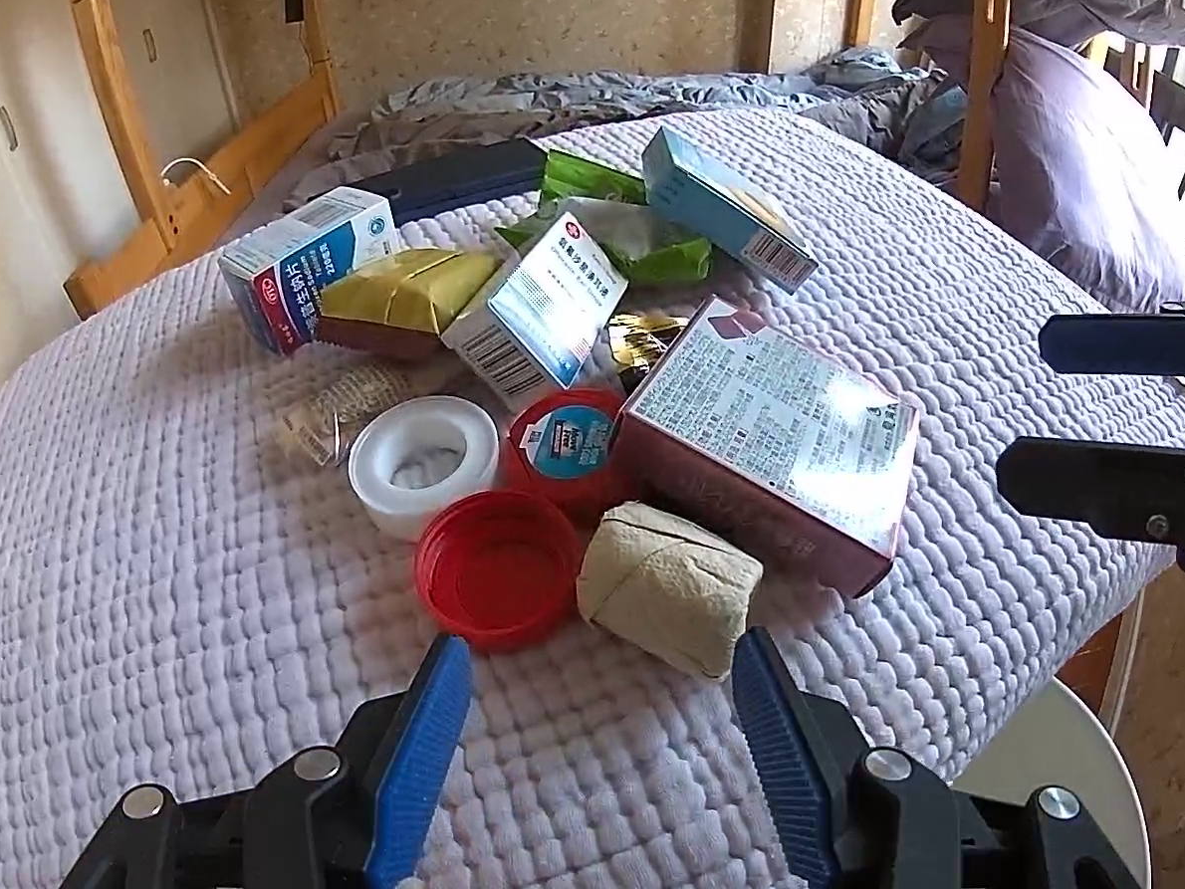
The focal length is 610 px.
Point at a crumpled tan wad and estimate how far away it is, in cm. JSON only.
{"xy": [667, 591], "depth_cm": 14.1}
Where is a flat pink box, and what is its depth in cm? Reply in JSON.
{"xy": [778, 447], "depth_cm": 16.5}
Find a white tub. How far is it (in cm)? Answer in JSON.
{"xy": [423, 460], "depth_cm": 19.3}
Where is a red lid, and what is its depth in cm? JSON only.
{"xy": [498, 565], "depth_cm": 17.4}
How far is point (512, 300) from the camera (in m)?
0.188
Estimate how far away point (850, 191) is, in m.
0.341
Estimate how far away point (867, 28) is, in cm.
162.1
